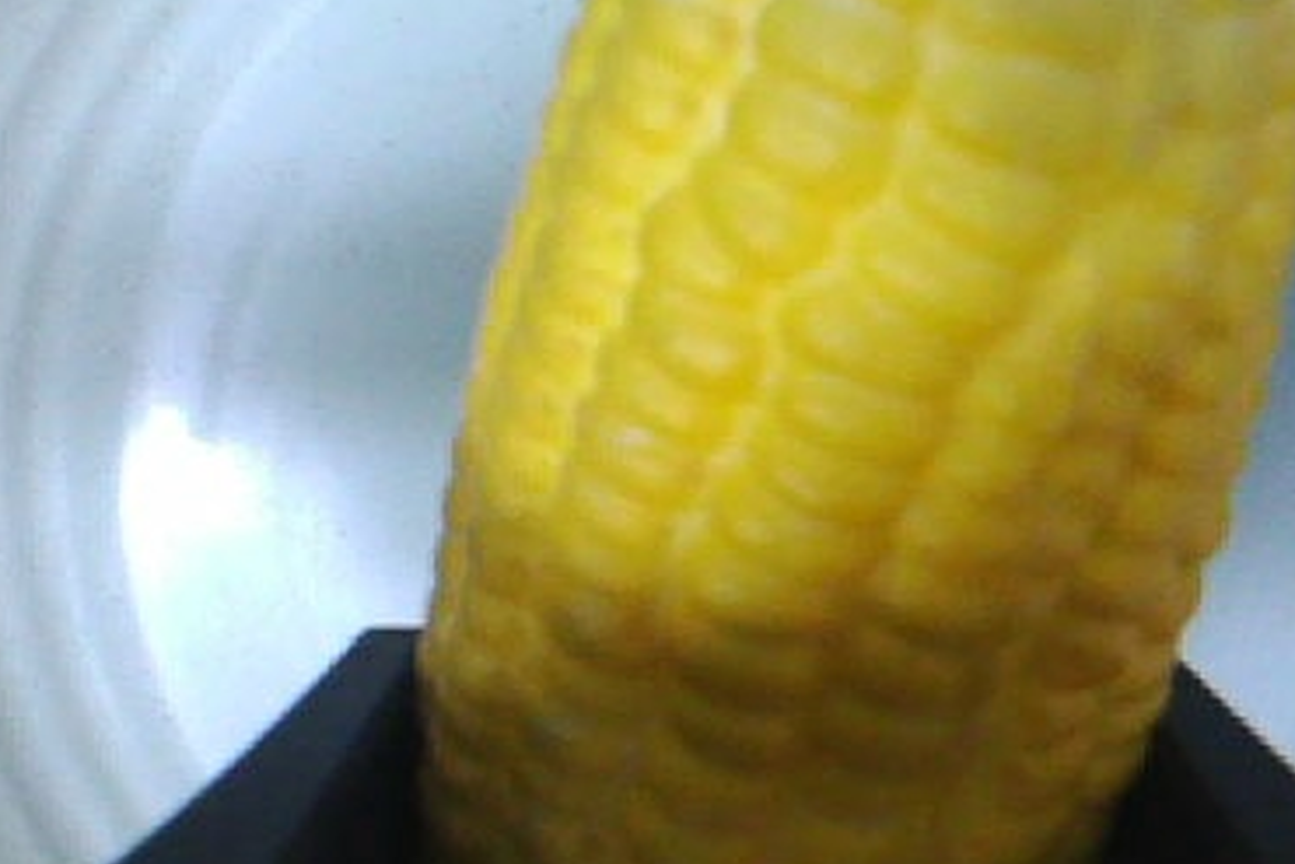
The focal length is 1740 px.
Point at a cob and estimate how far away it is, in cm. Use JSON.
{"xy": [880, 330], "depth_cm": 8.2}
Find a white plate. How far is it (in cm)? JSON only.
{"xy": [141, 138], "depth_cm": 16.9}
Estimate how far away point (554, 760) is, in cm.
9.3
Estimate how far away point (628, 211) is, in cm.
8.6
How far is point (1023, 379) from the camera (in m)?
0.083
